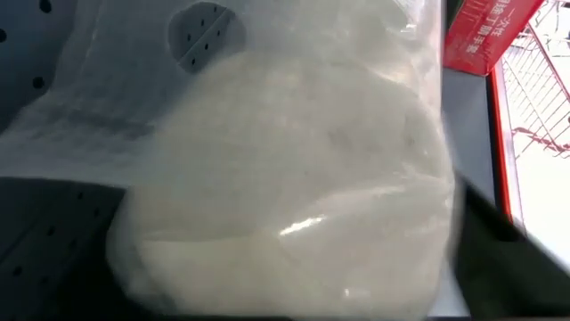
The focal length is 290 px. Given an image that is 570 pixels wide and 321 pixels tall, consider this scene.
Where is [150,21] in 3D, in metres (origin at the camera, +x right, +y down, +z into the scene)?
(-0.101, -0.108, 0.224)

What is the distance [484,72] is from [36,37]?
1.374 ft

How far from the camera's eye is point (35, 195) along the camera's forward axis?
0.17 m

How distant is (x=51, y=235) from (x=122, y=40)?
0.445 ft

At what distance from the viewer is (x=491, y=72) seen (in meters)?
0.37

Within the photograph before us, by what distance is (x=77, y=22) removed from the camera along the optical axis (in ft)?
0.57

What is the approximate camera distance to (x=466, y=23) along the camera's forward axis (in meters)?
0.31

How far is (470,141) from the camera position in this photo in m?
0.29

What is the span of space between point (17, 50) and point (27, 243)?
0.10 meters

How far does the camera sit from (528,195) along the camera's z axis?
269 millimetres

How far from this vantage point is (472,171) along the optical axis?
0.27 metres

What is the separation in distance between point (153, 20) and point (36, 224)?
0.16 meters

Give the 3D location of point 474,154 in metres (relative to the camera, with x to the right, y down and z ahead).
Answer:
(0.183, -0.010, 0.283)

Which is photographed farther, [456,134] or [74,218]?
[456,134]

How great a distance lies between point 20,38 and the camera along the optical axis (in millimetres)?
146

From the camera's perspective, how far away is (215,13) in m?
0.30

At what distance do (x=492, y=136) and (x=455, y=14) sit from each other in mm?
134

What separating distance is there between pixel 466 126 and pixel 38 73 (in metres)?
0.35

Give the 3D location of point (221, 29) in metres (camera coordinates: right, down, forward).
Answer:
(-0.066, -0.142, 0.312)

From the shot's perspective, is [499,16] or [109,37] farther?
[499,16]

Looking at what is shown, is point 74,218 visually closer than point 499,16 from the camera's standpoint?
Yes
